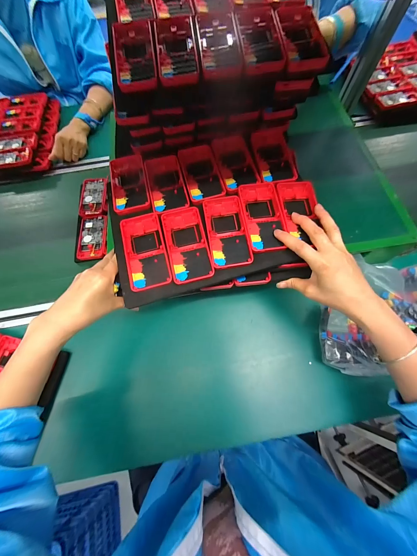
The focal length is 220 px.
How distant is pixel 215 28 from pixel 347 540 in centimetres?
72.8

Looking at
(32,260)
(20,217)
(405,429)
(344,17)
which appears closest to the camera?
(405,429)

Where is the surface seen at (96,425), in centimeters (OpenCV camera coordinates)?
(-25.3, 33.4, 48.8)

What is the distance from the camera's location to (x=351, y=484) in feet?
2.818

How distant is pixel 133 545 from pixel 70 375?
1.037ft

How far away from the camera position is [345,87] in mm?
608

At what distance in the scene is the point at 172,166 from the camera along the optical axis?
0.395 meters

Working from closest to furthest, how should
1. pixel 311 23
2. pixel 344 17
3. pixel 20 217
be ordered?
pixel 311 23
pixel 344 17
pixel 20 217

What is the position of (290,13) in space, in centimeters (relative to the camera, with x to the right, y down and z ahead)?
(13.4, -43.4, 35.4)

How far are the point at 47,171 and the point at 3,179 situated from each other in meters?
0.171

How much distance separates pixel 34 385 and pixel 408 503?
45.7 cm

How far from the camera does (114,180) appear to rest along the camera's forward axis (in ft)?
1.308

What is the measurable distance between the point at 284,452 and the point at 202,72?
0.662 m

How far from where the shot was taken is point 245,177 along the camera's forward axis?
1.267ft

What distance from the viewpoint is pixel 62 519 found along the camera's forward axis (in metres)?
0.753

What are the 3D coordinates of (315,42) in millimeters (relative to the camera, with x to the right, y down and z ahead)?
(170, -374, 342)

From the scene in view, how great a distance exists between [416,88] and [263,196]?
0.795 metres

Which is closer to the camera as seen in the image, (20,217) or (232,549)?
(232,549)

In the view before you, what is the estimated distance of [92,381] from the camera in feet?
1.624

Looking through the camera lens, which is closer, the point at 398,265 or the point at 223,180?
the point at 223,180

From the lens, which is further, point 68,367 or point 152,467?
point 152,467

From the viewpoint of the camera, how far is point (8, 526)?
0.811 ft

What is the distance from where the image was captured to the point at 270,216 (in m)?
0.362
